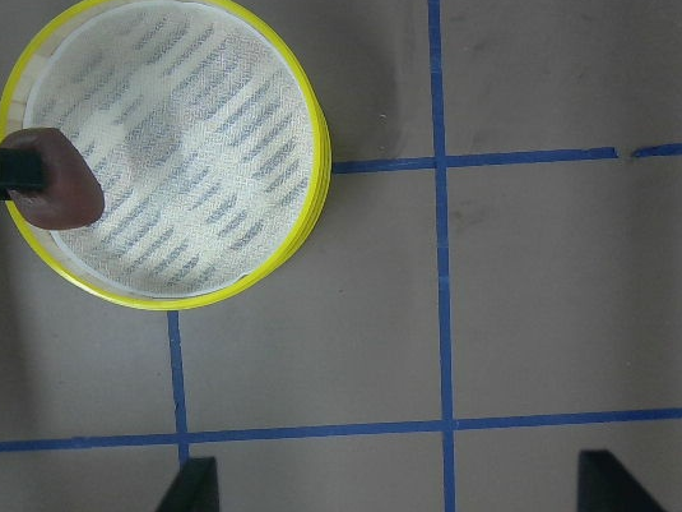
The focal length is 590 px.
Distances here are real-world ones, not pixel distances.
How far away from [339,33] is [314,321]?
0.819 feet

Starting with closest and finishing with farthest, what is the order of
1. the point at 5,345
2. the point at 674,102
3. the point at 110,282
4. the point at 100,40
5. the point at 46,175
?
the point at 46,175 → the point at 100,40 → the point at 110,282 → the point at 674,102 → the point at 5,345

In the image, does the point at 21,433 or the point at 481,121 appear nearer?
the point at 481,121

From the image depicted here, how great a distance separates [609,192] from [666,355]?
158 mm

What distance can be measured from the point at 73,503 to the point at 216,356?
0.20 meters

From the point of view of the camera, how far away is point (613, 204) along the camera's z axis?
1.666 feet

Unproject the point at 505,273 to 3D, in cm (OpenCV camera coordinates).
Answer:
(14.6, 1.6, 51.9)

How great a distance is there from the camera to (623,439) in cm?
53.6

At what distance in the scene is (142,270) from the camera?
439 mm

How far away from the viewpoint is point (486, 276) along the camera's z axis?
1.705 ft

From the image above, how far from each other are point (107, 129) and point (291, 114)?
0.13 meters

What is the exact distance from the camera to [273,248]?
43.2 cm

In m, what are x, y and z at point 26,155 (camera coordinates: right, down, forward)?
(-0.181, -0.058, 0.342)

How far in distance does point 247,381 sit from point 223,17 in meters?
0.31

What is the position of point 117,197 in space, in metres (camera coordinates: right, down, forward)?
(-0.162, -0.043, 0.432)

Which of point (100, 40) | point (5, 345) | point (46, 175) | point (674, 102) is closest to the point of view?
point (46, 175)

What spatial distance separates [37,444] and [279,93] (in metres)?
0.40

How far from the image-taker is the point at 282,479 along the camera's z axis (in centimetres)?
55.1

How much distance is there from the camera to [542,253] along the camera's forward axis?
516mm

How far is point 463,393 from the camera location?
53.5 cm

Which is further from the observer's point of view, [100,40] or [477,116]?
[477,116]

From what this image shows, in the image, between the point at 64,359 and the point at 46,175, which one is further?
the point at 64,359

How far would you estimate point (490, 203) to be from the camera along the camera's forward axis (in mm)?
511
